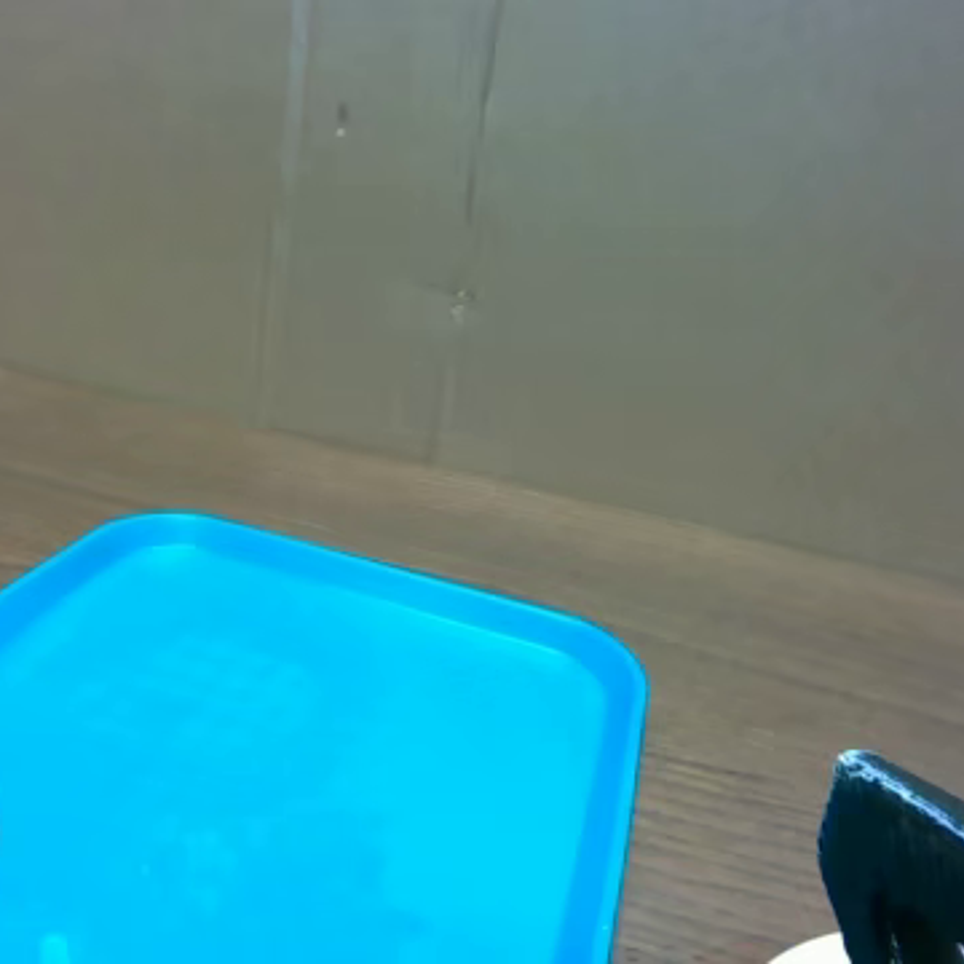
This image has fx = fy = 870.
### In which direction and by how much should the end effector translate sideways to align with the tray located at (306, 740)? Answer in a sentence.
The sideways correction needed to align the end effector with the tray located at (306, 740) is 4.2cm to the left.

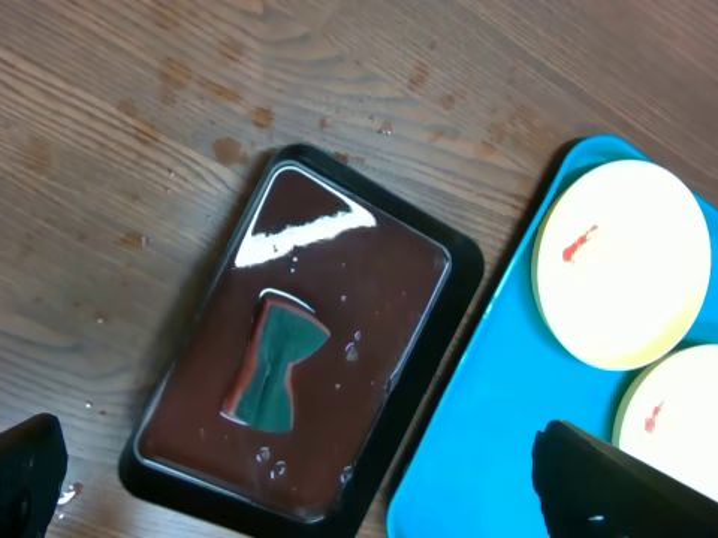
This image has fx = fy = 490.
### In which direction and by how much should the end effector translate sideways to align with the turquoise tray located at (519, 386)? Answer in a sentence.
The sideways correction needed to align the end effector with the turquoise tray located at (519, 386) is 19.6cm to the right.

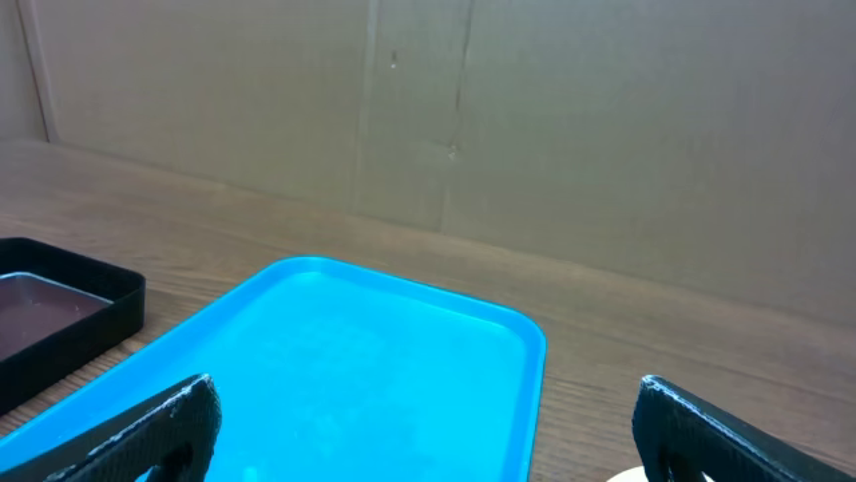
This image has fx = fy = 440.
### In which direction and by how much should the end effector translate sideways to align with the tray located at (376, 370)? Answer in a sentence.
The sideways correction needed to align the end effector with the tray located at (376, 370) is 4.2cm to the left.

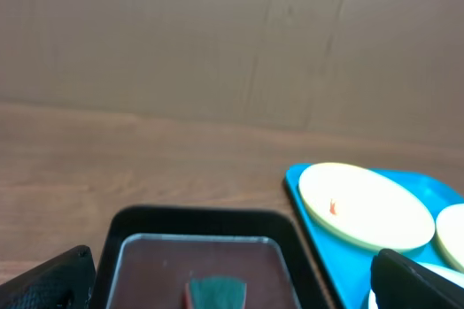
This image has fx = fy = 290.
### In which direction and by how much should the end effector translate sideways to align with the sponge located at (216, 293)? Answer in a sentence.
The sideways correction needed to align the end effector with the sponge located at (216, 293) is 1.4cm to the left.

